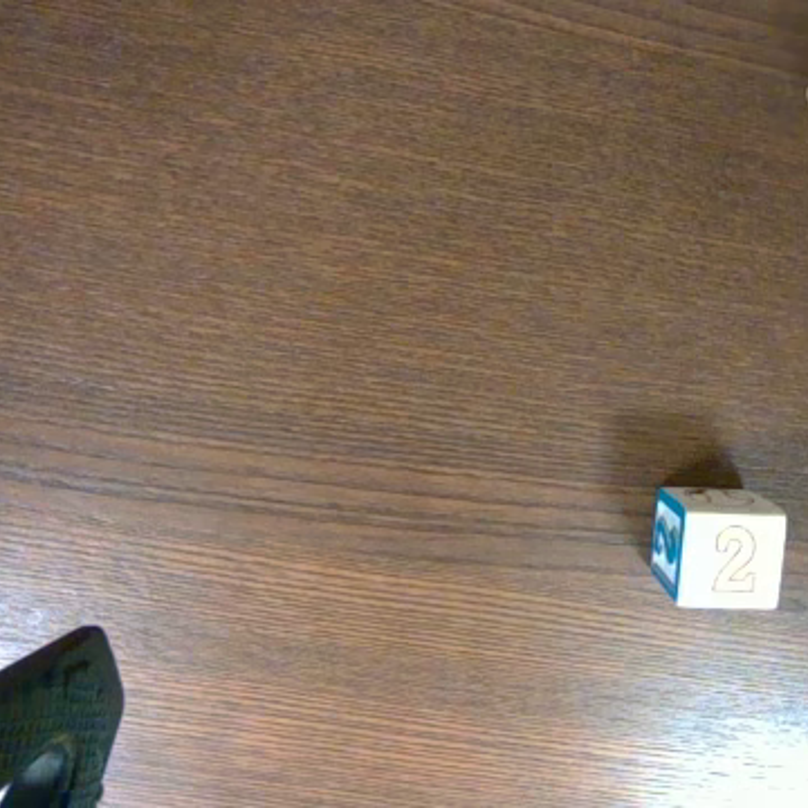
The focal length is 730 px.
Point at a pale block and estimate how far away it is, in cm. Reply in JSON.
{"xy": [717, 539], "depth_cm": 21.1}
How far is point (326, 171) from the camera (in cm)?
22.2
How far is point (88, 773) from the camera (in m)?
0.09
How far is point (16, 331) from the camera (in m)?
0.22
